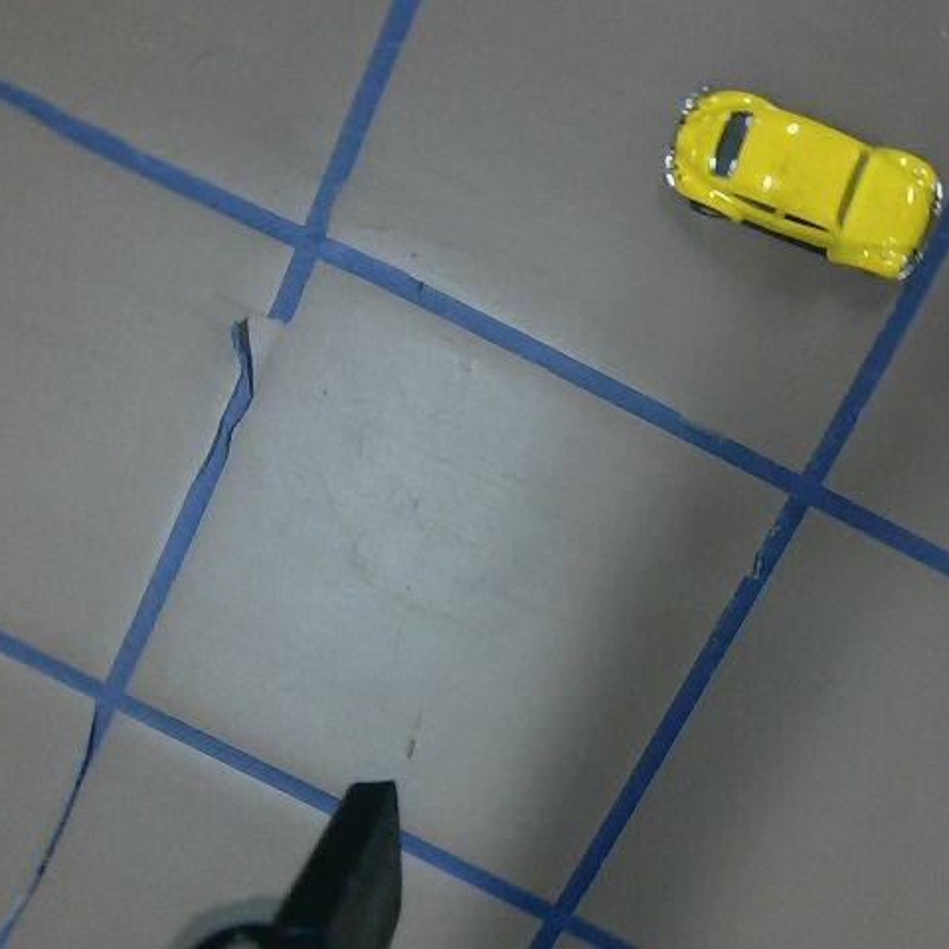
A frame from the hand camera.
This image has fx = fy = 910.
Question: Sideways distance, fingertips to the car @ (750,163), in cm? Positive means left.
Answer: -4.6

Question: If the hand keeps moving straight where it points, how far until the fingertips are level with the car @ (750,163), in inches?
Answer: 8.4

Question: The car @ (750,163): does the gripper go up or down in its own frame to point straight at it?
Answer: up

